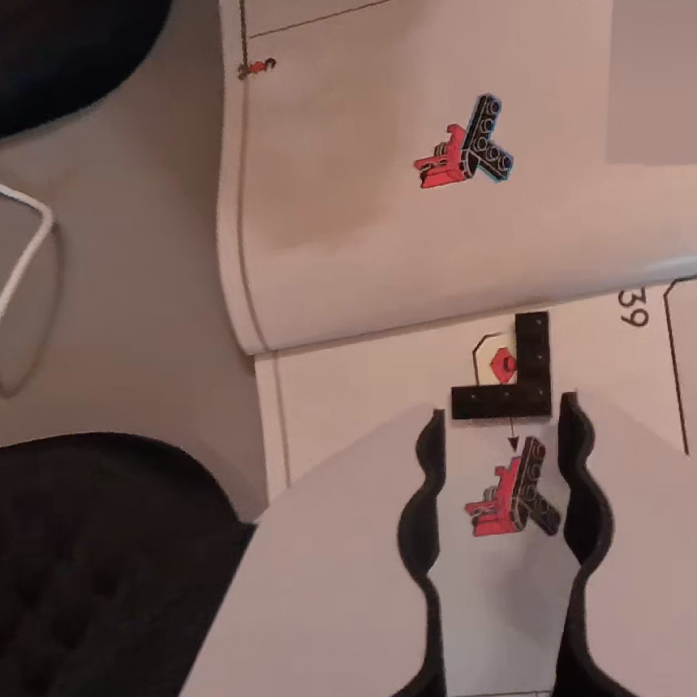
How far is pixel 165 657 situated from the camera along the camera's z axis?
0.076 metres

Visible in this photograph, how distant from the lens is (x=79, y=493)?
0.182m

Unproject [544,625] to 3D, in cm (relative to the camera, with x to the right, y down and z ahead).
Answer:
(4.5, 6.4, 13.8)

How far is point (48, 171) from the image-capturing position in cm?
23.1

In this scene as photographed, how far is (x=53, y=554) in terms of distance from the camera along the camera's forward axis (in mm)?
181

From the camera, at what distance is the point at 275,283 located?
17.9 cm

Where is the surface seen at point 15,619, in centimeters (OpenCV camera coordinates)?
(-8.0, 7.0, 18.2)

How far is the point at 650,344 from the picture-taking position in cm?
14.0

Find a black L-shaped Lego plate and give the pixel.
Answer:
[534, 393]

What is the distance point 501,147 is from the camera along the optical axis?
0.162 metres

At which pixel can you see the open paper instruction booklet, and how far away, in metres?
[407, 82], 0.179 metres

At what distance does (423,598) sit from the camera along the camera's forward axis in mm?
77
